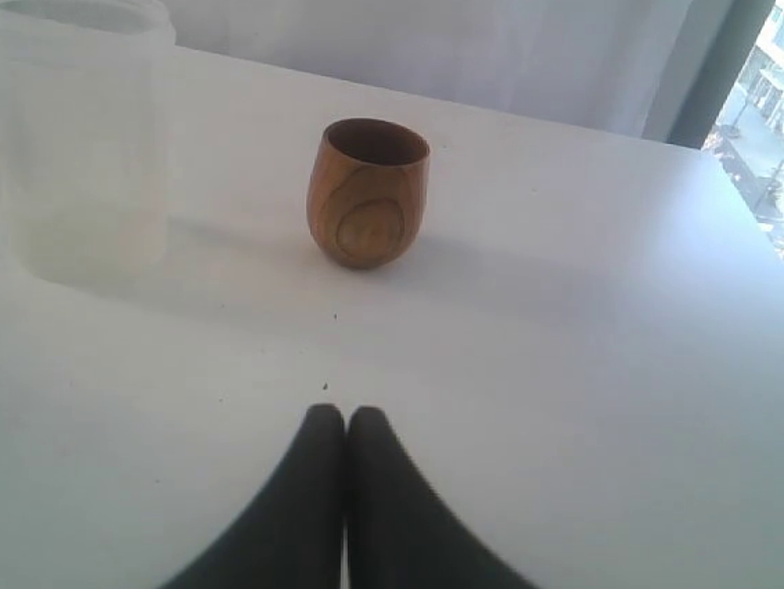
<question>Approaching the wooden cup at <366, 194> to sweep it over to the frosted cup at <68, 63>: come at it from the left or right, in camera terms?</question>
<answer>right</answer>
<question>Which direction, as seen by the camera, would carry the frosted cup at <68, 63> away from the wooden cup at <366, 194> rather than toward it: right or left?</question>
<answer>left</answer>
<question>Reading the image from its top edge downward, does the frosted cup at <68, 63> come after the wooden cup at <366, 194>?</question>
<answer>no</answer>
